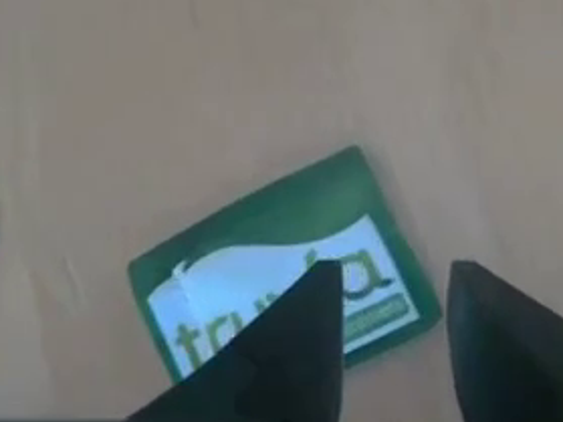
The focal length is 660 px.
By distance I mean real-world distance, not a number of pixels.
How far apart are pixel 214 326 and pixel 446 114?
6.2 cm

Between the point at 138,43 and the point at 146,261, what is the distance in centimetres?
4.8

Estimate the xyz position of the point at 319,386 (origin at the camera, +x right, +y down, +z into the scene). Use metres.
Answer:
(0.004, 0.019, 0.072)

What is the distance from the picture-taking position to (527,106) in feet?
0.421

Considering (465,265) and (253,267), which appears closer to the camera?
(465,265)

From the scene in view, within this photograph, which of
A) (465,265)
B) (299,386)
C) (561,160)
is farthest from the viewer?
(561,160)

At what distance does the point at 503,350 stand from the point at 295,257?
5.5 centimetres

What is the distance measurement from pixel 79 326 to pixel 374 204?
0.211ft

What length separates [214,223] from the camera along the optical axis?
5.24 inches

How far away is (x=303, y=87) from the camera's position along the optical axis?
137 millimetres

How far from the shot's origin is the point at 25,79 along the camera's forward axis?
147 mm

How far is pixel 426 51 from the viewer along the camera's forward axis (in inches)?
5.26

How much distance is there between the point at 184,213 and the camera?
13.7 centimetres

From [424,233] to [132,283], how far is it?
59 mm

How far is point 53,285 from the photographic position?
138mm

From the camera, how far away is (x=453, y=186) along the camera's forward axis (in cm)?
12.8

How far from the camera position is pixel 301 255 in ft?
0.418

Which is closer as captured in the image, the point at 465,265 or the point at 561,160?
the point at 465,265

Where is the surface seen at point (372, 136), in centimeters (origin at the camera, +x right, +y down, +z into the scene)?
(1.9, -1.5, 13.3)

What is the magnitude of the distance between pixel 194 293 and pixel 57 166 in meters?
0.042

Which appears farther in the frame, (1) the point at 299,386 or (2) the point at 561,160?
(2) the point at 561,160

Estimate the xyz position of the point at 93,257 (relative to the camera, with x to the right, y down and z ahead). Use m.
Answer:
(-0.038, 0.009, 0.138)

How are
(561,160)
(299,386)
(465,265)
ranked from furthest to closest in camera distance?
(561,160), (465,265), (299,386)
